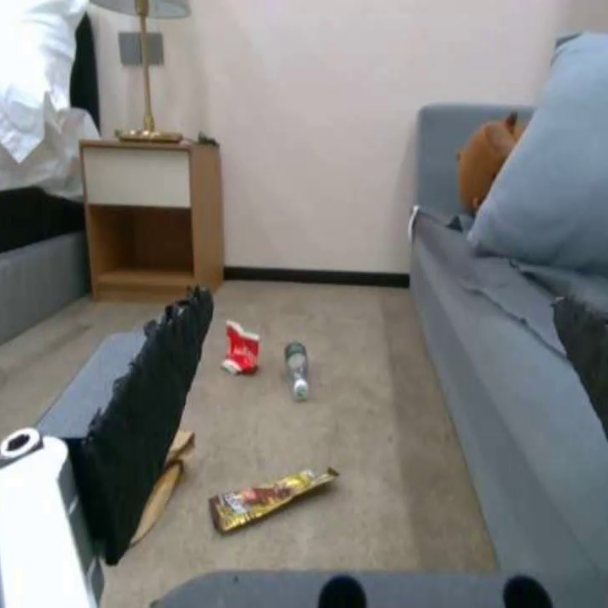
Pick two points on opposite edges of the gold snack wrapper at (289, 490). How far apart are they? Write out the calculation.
Actual size ≈ 21.3 cm
Endpoints: (212, 516), (338, 474)
Apparent size = sqrt((338 - 212)^2 + (516 - 474)^2) = 133 px
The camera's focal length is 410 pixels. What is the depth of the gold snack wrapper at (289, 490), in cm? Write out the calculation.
Distance from the camera = focal length * actual size / apparent size = 410 * 21.3 / 133 = 65.7 cm
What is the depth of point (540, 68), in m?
1.643
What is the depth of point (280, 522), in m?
0.668
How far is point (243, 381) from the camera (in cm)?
105.7
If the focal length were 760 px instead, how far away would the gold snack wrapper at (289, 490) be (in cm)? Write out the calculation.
Distance from the camera = focal length * actual size / apparent size = 760 * 21.3 / 133 = 121.7 cm
